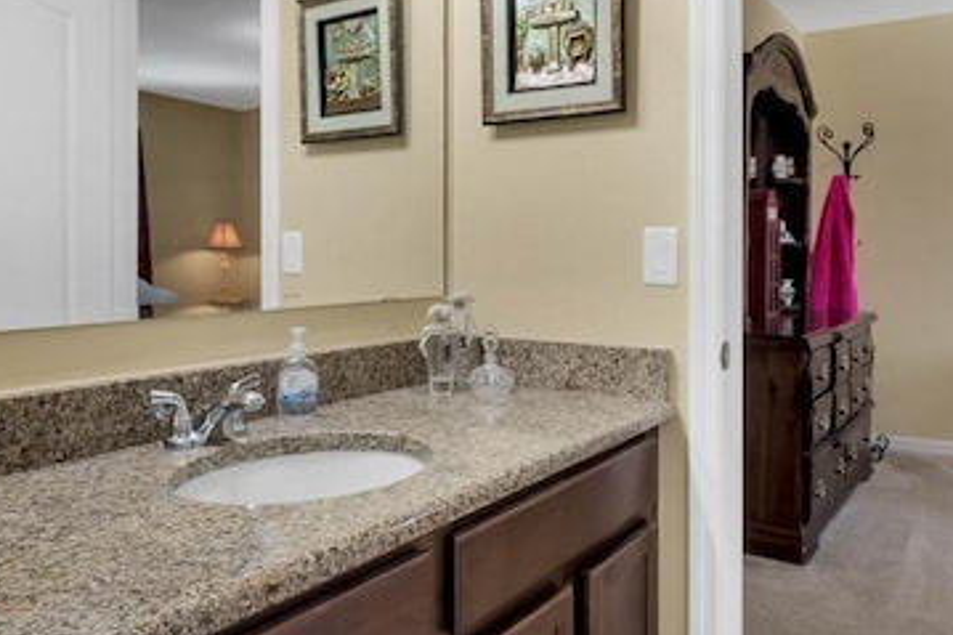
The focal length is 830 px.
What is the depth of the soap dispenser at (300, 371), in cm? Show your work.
Opposite edges: (298, 326), (297, 416)
True span ~ 17.3 cm
Apparent span = sqrt((298 - 297)**2 + (416 - 326)**2) = 90 px
Depth = focal length * true span / apparent span = 830 * 17.3 / 90 = 159.5 cm
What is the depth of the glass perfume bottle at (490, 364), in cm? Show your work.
Opposite edges: (491, 331), (491, 400)
True span ~ 15.0 cm
Apparent span = 400 - 331 = 69 px
Depth = focal length * true span / apparent span = 830 * 15.0 / 69 = 180.4 cm
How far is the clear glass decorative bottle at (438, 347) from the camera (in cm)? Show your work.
Opposite edges: (438, 301), (438, 394)
True span ~ 21.2 cm
Apparent span = 394 - 301 = 93 px
Depth = focal length * true span / apparent span = 830 * 21.2 / 93 = 189.2 cm
